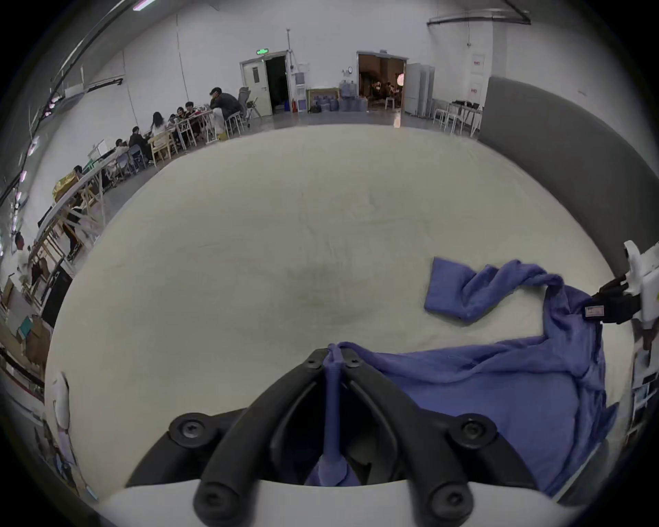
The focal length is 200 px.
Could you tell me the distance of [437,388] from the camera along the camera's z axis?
17.5 centimetres

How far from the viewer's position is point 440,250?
37.3 centimetres

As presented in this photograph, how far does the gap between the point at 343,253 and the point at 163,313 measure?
39.0 centimetres

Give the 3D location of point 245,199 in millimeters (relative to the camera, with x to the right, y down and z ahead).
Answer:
(-251, -192, 529)

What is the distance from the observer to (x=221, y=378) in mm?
228

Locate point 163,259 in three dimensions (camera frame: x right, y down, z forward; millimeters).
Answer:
(-433, -14, 390)

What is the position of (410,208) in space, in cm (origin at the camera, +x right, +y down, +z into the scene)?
(21.0, -14.6, 47.0)

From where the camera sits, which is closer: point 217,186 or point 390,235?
point 390,235

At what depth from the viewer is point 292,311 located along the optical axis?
302 millimetres

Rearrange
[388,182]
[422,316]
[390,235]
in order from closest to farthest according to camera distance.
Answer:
[422,316] < [390,235] < [388,182]

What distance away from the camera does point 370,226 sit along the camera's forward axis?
426 mm

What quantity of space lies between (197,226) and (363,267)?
0.459m

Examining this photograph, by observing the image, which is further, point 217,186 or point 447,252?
point 217,186

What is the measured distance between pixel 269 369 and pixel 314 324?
3.75 inches

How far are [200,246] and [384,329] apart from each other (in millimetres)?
442

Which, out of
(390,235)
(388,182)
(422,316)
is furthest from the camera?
(388,182)

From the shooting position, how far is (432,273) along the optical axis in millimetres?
336

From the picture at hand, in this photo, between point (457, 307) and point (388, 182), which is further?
point (388, 182)

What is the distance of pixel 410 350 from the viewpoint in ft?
0.827

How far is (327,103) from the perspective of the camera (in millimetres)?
4649

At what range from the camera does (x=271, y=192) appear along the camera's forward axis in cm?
54.5

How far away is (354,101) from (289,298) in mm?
6498

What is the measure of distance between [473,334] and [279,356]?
311 mm
